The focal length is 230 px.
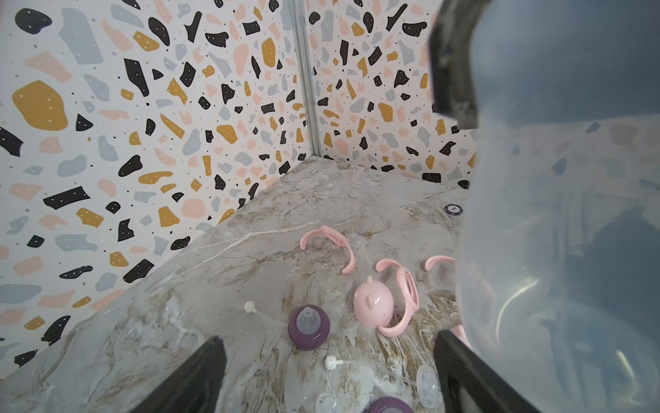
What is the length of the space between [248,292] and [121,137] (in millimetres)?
373

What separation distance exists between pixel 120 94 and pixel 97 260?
307 millimetres

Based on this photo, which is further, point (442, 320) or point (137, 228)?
point (137, 228)

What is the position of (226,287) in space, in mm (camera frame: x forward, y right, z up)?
(472, -205, -139)

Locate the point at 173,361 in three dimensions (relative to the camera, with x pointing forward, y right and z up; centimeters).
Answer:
(37.4, -24.9, -22.3)

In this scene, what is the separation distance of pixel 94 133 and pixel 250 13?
1.435ft

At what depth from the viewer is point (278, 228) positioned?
0.592m

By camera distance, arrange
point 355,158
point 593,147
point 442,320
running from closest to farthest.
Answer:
point 593,147
point 442,320
point 355,158

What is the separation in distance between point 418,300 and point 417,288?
0.023m

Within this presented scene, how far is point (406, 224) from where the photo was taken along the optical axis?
0.556 meters

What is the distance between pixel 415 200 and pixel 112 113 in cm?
68.0

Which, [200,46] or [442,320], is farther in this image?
[200,46]

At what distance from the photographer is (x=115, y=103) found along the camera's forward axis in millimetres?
427

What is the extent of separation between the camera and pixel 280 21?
25.70 inches

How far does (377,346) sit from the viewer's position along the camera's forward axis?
36.1cm

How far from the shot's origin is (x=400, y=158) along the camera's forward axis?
77.0 cm

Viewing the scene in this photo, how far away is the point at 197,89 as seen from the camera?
1.742 ft

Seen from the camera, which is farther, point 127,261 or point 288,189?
point 288,189

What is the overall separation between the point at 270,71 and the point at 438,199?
0.586m

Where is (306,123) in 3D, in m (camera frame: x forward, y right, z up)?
(0.854, -0.075, 0.317)

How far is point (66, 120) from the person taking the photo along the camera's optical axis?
383mm

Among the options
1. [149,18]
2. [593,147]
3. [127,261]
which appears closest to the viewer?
[593,147]

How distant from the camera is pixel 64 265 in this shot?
0.424m
